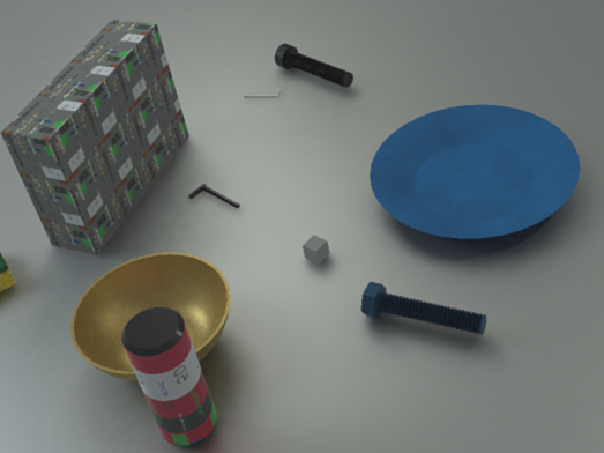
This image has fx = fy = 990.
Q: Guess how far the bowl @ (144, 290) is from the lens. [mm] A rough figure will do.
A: Around 1006 mm
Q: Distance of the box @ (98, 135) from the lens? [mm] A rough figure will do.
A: Around 1056 mm
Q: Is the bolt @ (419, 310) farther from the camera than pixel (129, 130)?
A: Nope
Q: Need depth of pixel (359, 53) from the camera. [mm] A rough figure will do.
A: Around 1305 mm
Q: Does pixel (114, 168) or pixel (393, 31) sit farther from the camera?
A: Pixel (393, 31)
